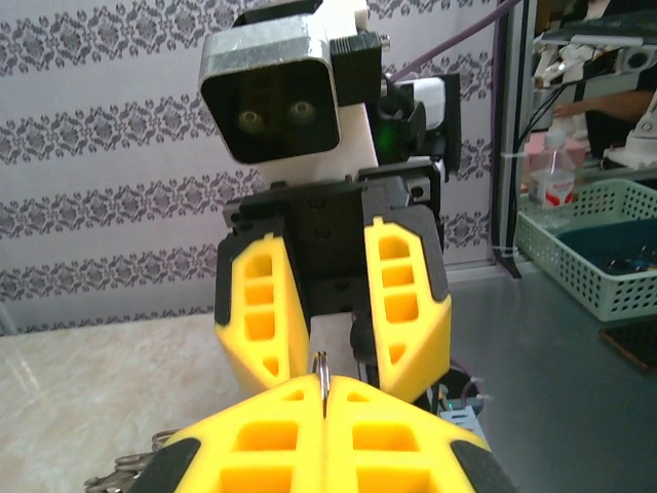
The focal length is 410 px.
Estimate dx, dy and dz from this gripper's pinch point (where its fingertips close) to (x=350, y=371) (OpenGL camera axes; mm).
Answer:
(39, -134, -468)

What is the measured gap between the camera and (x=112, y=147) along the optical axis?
68.0cm

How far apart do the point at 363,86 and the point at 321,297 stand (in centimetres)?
9.8

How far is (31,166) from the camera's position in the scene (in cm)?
69.4

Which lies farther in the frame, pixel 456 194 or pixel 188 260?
pixel 188 260

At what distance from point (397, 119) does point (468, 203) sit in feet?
1.628

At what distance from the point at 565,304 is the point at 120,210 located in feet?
2.518

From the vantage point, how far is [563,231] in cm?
70.4

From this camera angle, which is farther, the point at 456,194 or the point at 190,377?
the point at 456,194

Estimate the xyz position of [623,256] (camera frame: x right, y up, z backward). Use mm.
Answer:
(518, -11, -685)

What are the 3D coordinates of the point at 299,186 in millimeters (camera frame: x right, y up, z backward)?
(-10, 28, -178)

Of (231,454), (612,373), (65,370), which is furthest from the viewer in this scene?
(65,370)

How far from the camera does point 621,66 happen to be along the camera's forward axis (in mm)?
662

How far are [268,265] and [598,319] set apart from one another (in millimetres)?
608

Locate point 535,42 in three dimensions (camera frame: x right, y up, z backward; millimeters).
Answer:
(312, 302, -582)

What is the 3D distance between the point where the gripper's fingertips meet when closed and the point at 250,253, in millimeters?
72

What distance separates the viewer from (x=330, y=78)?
0.408 feet

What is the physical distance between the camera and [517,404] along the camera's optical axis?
47.5 centimetres

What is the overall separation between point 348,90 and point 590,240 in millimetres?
708

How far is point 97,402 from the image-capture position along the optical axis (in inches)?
22.58

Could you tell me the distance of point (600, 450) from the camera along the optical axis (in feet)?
1.350

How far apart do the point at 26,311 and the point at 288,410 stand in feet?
3.183

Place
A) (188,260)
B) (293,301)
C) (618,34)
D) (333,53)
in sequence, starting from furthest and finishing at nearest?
(188,260) → (618,34) → (293,301) → (333,53)

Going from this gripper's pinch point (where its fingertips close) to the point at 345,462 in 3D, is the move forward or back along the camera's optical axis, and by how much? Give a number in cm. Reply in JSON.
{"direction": "back", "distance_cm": 3.5}

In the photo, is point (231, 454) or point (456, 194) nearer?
point (231, 454)

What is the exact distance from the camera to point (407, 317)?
0.441 ft

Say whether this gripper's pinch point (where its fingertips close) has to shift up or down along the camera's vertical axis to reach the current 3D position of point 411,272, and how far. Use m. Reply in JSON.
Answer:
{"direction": "up", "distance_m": 0.027}
